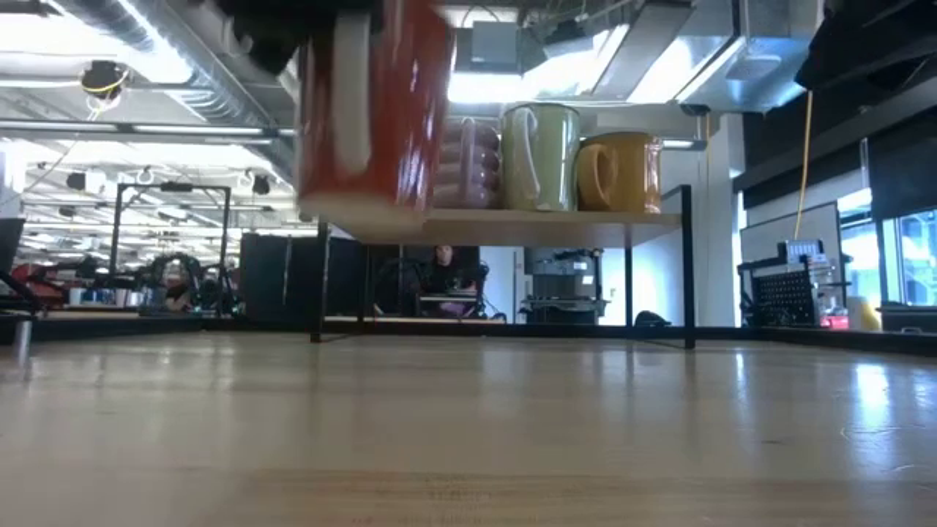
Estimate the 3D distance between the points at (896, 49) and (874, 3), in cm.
5.3
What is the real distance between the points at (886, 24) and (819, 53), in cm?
3.6
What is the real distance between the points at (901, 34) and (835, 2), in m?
0.044
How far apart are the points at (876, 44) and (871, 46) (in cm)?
0.2
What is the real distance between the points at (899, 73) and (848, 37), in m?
0.092
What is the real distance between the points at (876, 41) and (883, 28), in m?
0.009
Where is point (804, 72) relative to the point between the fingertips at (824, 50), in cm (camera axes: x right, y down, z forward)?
0.2, 0.3, 1.6
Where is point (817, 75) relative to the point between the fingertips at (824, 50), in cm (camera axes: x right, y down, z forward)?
0.7, 0.5, 1.4
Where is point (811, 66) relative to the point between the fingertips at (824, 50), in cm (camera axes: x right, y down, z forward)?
0.6, 0.0, 1.6
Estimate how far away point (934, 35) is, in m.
0.228
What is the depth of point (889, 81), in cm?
28.5
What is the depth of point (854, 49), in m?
0.227
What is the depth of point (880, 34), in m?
0.228
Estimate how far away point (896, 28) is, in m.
0.228
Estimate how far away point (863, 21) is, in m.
0.191
